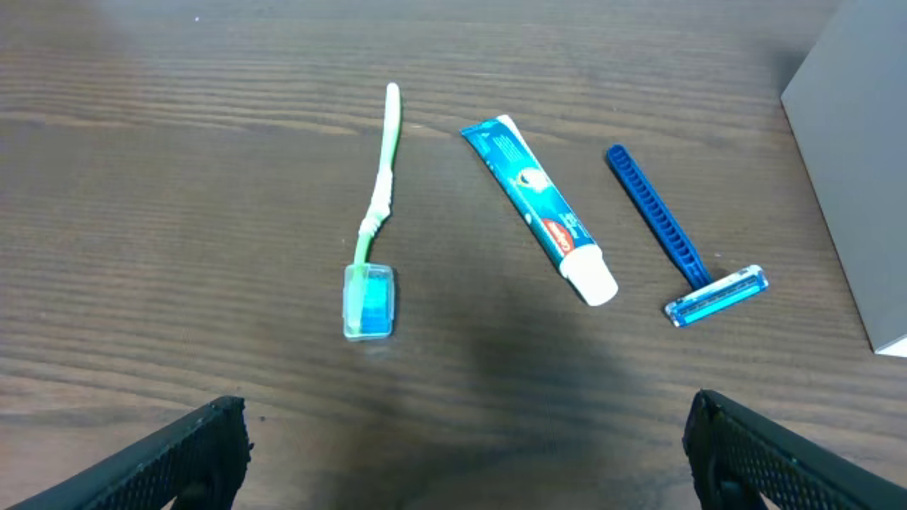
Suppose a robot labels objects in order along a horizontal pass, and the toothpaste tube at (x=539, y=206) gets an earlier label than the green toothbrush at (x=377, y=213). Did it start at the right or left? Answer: Right
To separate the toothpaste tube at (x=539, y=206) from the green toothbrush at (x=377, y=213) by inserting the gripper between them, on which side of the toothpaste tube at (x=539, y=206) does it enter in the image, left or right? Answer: Left
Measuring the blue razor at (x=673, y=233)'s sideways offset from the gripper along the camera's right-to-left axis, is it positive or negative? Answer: Negative
